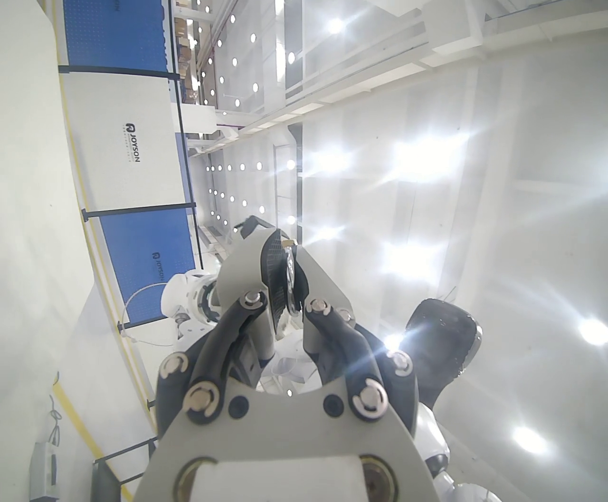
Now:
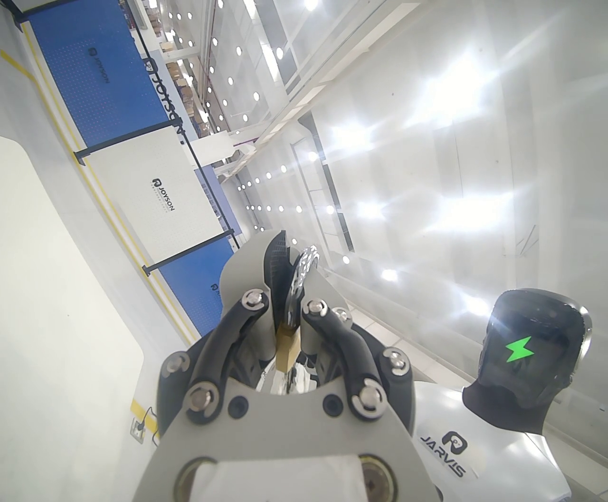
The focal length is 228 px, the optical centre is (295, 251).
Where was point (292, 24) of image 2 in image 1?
[312, 37]
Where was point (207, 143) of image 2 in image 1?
[190, 111]
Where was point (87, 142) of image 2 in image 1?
[71, 59]
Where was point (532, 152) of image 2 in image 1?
[469, 225]
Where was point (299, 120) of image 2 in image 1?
[289, 127]
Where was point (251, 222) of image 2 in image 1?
[209, 206]
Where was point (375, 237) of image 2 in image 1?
[325, 257]
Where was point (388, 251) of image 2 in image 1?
[332, 273]
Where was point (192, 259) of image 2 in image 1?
[140, 220]
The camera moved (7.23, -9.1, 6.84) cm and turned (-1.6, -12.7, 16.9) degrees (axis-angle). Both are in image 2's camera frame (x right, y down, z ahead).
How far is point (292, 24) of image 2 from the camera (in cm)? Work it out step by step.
Same point in image 1: (312, 37)
Lens distortion: too large to triangulate
Depth by eye ≈ 514.2 cm
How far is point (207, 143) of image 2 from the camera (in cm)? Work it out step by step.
Same point in image 1: (190, 111)
Lens distortion: small
With the camera's turn undone = (190, 111) rotated by (1.6, 12.7, -16.9) degrees = (211, 142)
Parallax in x = 211 - 207 = 4 px, too small to triangulate
Depth by eye ≈ 725.9 cm
